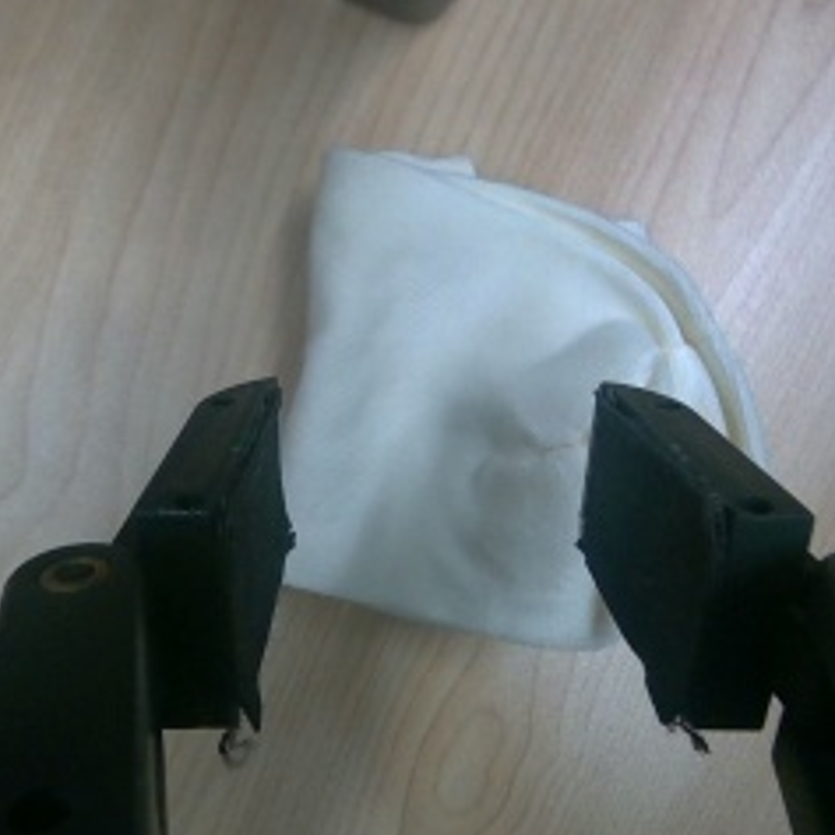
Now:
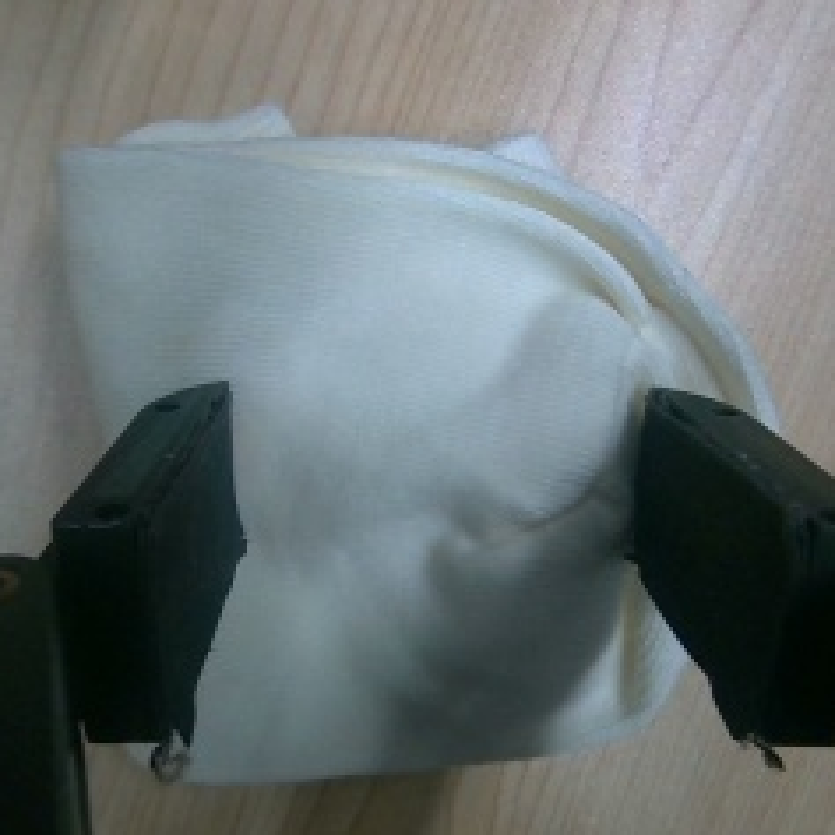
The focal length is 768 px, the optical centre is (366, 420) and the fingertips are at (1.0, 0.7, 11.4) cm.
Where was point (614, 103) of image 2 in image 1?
[691, 163]
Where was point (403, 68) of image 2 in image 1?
[541, 132]
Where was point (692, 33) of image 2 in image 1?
[753, 115]
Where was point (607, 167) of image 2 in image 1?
[685, 206]
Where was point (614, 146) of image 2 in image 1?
[690, 191]
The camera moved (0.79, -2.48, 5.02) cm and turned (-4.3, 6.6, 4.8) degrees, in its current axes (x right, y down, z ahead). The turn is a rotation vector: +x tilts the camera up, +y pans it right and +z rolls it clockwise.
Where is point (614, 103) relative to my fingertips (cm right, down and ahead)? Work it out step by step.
Match in image 1: (691, 163)
Lens distortion: small
Without the rotation = (691, 163) rotated by (4.3, -6.6, -4.8) degrees = (575, 86)
Parallax in x = 575 - 614 = -39 px
Pixels from centre = 575 - 366 = 209 px
Depth = (focal length * move right - pixels from centre * move ahead) / parallax = (768 * 0.79 - 209 * 5.02) / (-39) = (606.72 - 1049.18) / (-39) = -442.46 / (-39) = 11.3 cm
Right of the camera = (x - centre x) * depth / focal length = (614 - 366) * 11.3 / 768 = 3.6 cm
Down from the camera = (y - centre y) * depth / focal length = (103 - 420) * 11.3 / 768 = -4.7 cm
From the fingertips = (right, down, depth) - fingertips = (3.6, -4.7, 11.3) - (1.0, 0.7, 11.4) = (2.6, -5.4, -0.1) cm
Between the fingers? no
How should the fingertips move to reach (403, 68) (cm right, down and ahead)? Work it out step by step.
Match in image 1: (541, 132)
Lens distortion: small
Without the rotation = (541, 132) rotated by (4.3, -6.6, -4.8) degrees = (427, 60)
Parallax in x = 427 - 403 = 24 px
Pixels from centre = 427 - 366 = 61 px
Depth = (focal length * move right - pixels from centre * move ahead) / parallax = (768 * 0.79 - 61 * 5.02) / 24 = (606.72 - 306.22) / 24 = 300.5 / 24 = 12.5 cm
Right of the camera = (x - centre x) * depth / focal length = (403 - 366) * 12.5 / 768 = 0.6 cm
Down from the camera = (y - centre y) * depth / focal length = (68 - 420) * 12.5 / 768 = -5.7 cm
From the fingertips = (right, down, depth) - fingertips = (0.6, -5.7, 12.5) - (1.0, 0.7, 11.4) = (-0.4, -6.4, 1.1) cm
Between the fingers? no
